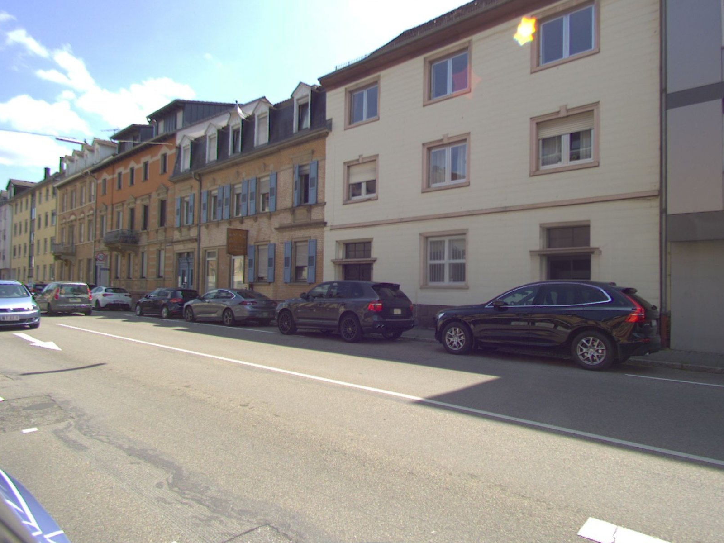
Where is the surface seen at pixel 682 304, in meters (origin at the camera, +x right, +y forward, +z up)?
(7.59, 10.46, -0.76)

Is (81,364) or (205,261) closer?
(81,364)

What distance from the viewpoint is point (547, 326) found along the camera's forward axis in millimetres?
8827

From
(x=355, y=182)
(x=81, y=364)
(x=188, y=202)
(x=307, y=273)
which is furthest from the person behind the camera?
(x=188, y=202)

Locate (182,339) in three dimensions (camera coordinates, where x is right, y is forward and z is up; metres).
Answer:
(-5.04, 12.87, -1.85)

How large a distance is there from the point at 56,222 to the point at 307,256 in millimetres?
39396

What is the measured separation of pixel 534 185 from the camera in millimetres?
12959

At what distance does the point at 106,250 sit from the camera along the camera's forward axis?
33689 mm

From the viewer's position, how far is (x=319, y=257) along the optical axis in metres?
19.2

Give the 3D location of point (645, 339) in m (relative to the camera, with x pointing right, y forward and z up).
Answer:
(4.96, 7.75, -1.15)

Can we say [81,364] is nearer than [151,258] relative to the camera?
Yes

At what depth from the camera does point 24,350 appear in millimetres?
10634

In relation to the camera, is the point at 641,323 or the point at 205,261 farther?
the point at 205,261

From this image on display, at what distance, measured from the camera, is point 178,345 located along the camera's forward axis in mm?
11315

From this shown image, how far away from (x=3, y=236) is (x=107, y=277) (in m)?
35.4

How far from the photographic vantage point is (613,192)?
11.5 m

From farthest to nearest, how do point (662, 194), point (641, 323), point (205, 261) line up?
1. point (205, 261)
2. point (662, 194)
3. point (641, 323)

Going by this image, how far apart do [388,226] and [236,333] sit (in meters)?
6.46

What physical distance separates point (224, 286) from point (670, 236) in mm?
20415

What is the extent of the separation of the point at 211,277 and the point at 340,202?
38.7ft

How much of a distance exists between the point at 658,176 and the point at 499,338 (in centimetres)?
592

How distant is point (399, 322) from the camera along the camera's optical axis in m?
12.1

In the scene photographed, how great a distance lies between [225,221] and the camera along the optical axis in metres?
24.6
